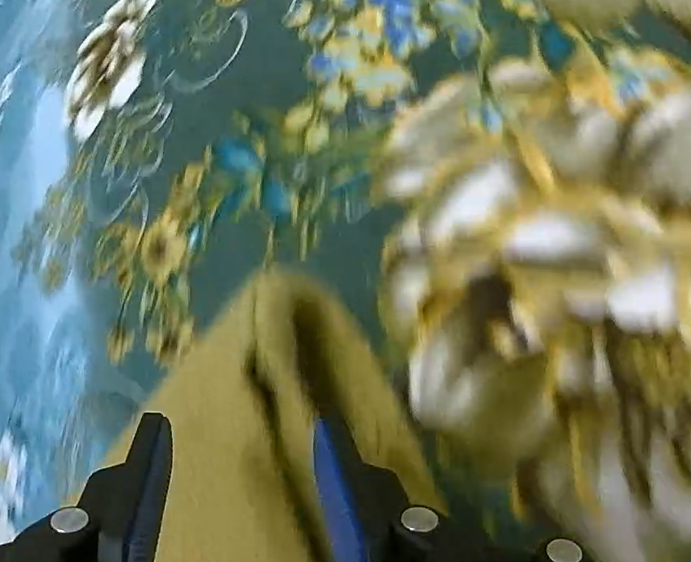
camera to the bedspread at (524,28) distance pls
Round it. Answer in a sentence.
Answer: The bedspread at (524,28) appears at a camera distance of 18 cm.
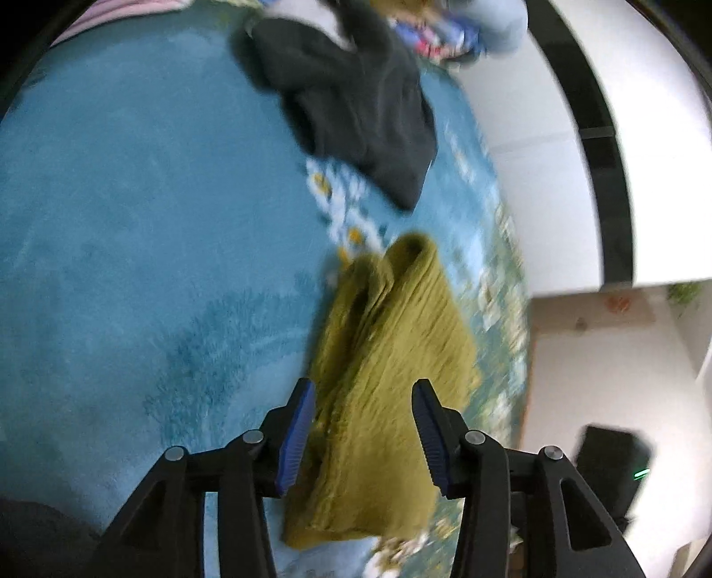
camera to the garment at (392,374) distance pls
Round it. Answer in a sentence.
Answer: The garment at (392,374) appears at a camera distance of 21 cm.
